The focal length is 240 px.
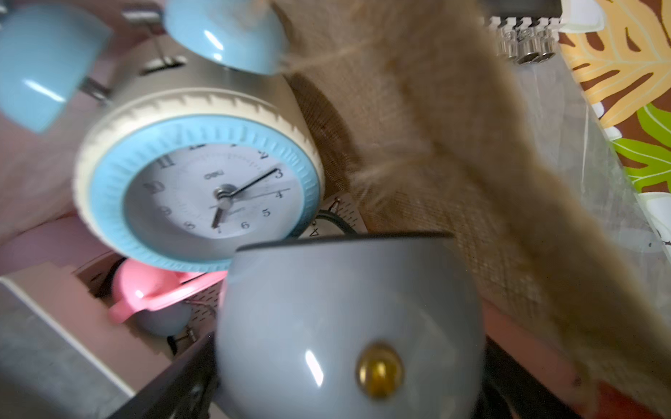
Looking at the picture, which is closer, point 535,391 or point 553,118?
point 535,391

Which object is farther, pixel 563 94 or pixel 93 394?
pixel 563 94

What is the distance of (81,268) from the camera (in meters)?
0.132

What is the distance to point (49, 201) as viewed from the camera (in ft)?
0.427

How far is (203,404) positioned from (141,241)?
0.055 metres

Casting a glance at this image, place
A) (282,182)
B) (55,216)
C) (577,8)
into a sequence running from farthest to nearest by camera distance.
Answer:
(577,8) > (55,216) > (282,182)

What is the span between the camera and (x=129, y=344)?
0.412 ft

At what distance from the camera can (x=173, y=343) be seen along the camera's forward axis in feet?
0.527

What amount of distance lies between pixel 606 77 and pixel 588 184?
0.147 meters

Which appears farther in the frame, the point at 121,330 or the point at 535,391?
the point at 121,330

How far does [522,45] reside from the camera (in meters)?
0.305

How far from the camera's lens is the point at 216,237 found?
0.106 m

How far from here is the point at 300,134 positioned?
8.0cm

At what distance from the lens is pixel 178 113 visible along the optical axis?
6.3cm

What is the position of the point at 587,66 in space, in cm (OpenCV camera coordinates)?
(37.7, -19.9, 35.9)

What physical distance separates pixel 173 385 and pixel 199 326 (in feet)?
0.380

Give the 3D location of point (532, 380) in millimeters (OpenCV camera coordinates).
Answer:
(53, 43, 65)

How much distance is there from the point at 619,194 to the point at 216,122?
580 mm

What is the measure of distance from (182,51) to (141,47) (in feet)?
0.047

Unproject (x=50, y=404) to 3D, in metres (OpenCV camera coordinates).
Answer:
(-0.134, 0.085, 0.115)

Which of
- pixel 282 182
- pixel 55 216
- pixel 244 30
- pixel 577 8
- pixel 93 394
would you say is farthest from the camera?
pixel 577 8

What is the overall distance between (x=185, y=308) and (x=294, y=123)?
5.86 inches

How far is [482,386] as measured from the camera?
0.074 meters
